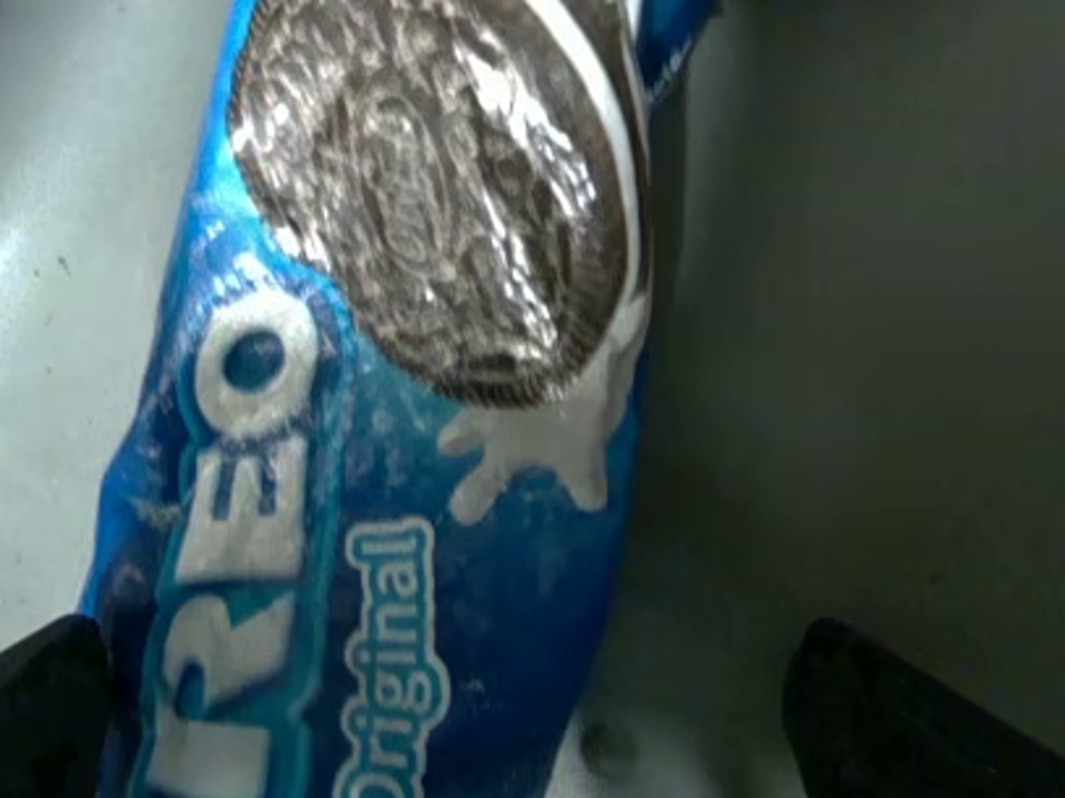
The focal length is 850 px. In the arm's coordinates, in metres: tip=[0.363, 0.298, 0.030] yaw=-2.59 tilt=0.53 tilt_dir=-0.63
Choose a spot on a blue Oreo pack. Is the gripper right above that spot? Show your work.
Blue Oreo pack: at (362, 529)
Going straight down, the gripper lands at: (439, 666)
Offset right in the image ~ -0.004 m
Offset up in the image ~ 0.018 m
Image right, in the arm's axes = (cos(yaw), sin(yaw)) = (cos(-2.59), sin(-2.59)) = (-0.852, -0.524)
Image up, in the arm's axes = (-sin(yaw), cos(yaw)) = (0.524, -0.852)
Move = offset right * image right + offset up * image up = -0.004 * (-0.852, -0.524) + 0.018 * (0.524, -0.852) = (0.013, -0.013) m
New position = tip + move = (0.363, 0.298) + (0.013, -0.013) = (0.376, 0.285) m
Distance to move = sqrt(0.013**2 + (-0.013)**2) = 0.018 m
Lined up (within 0.02 m)? 0.018 < 0.02, so yes
